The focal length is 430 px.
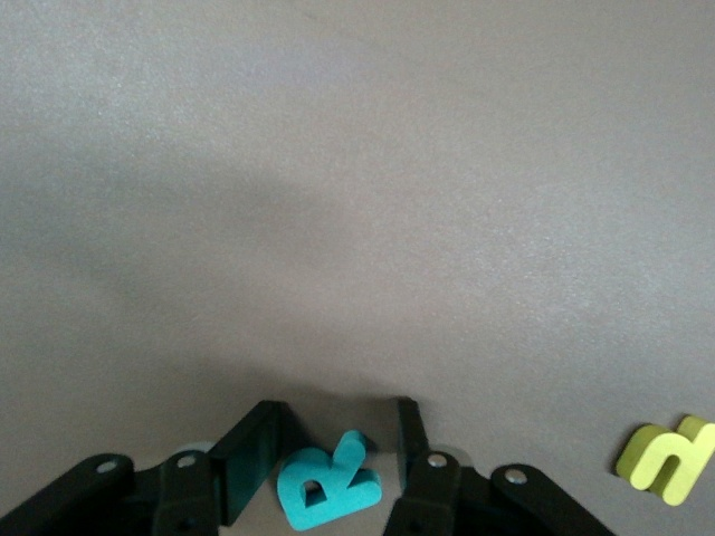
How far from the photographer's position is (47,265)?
143mm

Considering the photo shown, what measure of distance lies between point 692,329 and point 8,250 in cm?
24.0

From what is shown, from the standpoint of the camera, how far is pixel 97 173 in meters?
0.141

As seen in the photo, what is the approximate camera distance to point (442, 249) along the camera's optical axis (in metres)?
0.150

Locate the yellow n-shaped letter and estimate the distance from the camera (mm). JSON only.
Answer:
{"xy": [667, 455], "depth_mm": 154}

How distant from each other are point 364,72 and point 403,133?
0.024 metres

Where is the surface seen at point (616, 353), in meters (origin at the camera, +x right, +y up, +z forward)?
(0.093, -0.030, 0.157)

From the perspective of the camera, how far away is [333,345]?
15.1 centimetres

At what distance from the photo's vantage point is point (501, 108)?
0.479 feet

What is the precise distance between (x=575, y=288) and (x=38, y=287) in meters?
0.185

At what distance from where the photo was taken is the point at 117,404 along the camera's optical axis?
0.487 feet

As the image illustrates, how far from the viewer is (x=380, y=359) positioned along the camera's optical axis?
0.152 meters

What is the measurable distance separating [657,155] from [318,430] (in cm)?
15.4

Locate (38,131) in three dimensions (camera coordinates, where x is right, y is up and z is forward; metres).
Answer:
(-0.104, 0.046, 0.138)

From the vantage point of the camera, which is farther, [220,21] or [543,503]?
[220,21]

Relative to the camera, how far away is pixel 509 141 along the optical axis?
5.80 inches
